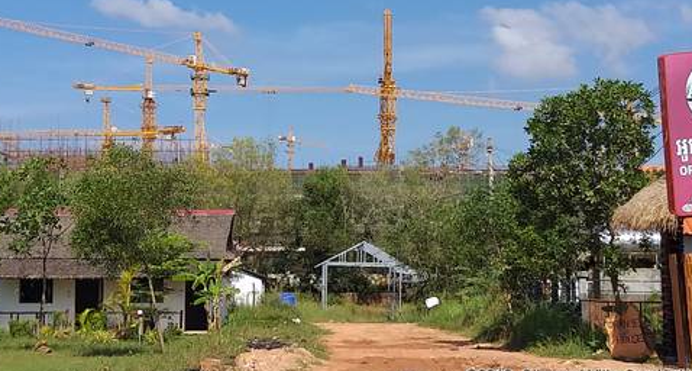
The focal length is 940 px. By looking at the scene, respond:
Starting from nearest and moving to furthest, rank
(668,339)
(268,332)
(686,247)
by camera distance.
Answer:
(668,339) < (686,247) < (268,332)

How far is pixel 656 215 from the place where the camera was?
756 inches

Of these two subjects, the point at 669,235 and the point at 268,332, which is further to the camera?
the point at 268,332

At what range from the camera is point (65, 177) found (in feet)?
161

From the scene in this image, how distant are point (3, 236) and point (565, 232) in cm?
1959

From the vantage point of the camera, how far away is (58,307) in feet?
104

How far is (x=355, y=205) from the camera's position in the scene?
56561 mm

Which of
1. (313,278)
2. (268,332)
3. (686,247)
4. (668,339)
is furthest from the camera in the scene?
(313,278)

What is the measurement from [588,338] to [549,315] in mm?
2258

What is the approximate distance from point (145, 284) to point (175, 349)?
7333mm

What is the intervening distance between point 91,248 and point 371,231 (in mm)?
32661

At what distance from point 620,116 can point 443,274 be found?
85.0 feet

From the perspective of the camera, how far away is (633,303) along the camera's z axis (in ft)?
69.4

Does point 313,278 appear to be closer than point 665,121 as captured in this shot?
No

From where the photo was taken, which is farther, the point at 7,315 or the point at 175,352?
the point at 7,315

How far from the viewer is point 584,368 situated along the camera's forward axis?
735 inches

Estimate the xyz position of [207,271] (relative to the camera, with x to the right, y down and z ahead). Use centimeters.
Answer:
(-418, 260, 2836)

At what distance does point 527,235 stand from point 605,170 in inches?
98.1

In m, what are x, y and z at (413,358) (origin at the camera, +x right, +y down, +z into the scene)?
(1.63, 4.19, 22.88)

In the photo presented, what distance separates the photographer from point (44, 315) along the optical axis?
31.3m

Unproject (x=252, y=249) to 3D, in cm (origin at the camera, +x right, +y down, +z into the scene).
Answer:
(-551, 380, 5546)

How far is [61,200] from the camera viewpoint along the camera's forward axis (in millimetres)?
29351

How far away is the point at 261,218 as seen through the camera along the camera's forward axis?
5582 centimetres
